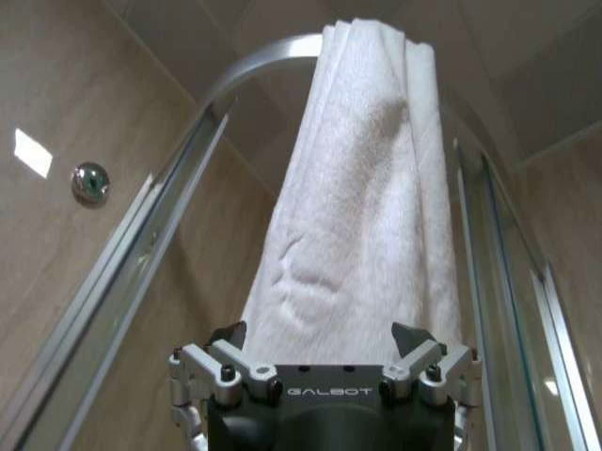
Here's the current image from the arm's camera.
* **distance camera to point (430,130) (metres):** 0.44
